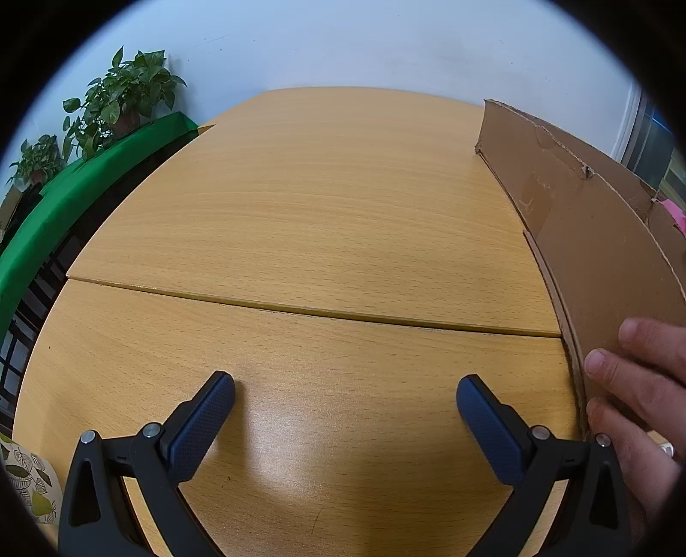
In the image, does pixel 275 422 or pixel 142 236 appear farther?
pixel 142 236

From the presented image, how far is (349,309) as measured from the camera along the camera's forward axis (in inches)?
5.50

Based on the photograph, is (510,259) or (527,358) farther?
(510,259)

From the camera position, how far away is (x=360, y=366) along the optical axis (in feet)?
0.402

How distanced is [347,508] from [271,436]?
46 millimetres

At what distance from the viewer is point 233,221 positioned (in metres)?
0.184

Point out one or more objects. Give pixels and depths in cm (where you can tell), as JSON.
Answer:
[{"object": "wooden counter", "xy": [326, 214], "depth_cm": 18.8}, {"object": "shallow cardboard box", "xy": [570, 206]}]

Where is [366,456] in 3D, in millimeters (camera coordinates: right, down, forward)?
(10, 69, 97)

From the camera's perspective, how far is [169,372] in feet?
0.379

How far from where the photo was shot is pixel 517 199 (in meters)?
0.203

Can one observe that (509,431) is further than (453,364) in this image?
No

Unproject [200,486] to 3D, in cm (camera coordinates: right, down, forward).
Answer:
(-6.6, 8.9, 8.3)

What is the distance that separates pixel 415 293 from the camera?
0.147 m

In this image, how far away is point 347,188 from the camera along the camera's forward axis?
21.0 cm

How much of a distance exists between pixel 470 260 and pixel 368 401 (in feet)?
0.383

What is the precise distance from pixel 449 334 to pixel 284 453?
0.101 metres

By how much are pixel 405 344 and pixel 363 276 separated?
4.8 cm

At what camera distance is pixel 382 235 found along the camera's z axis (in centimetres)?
17.6
